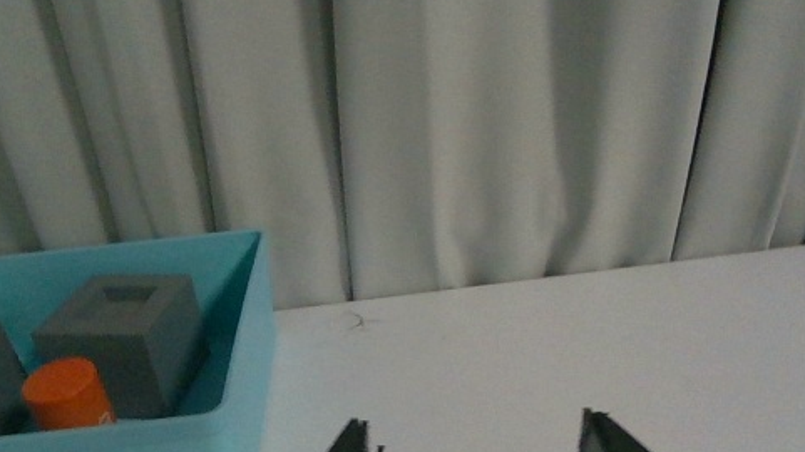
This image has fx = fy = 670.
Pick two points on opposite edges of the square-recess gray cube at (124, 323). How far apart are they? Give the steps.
Actual span ≈ 11.5 cm
Opposite edges: (78, 288), (191, 375)
Span in the image = √((191 − 78)² + (375 − 288)²) = 143 px
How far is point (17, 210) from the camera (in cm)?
57.9
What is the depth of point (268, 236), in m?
0.610
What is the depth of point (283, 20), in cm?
51.8
